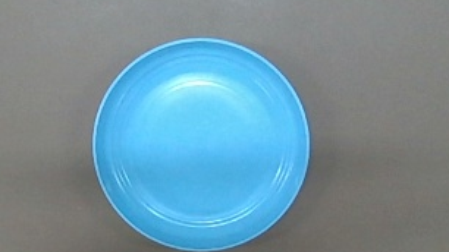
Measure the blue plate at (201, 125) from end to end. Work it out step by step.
Actual size: about 19.6 cm
Edge pixels: (125, 220), (276, 69)
Apparent size = sqrt((276 - 125)^2 + (220 - 69)^2) = 214 px
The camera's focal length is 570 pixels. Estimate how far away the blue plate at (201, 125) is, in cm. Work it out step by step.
Distance = focal length * actual size / apparent size = 570 * 19.6 / 214 = 52.2 cm
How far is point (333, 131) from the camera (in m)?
0.531
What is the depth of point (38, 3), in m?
0.518
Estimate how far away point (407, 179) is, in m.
0.537
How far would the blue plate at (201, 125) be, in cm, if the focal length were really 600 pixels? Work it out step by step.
Distance = focal length * actual size / apparent size = 600 * 19.6 / 214 = 55.0 cm
